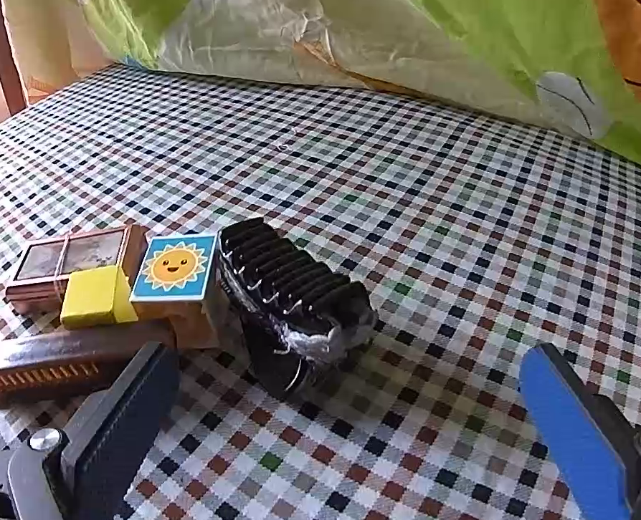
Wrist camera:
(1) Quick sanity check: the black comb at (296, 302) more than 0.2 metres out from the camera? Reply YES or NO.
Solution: NO
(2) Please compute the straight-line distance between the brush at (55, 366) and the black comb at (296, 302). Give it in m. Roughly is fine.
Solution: 0.10
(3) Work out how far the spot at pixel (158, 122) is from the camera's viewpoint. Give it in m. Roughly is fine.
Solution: 0.33
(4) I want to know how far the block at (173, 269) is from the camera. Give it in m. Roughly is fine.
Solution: 0.17
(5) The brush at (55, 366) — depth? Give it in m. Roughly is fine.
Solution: 0.15
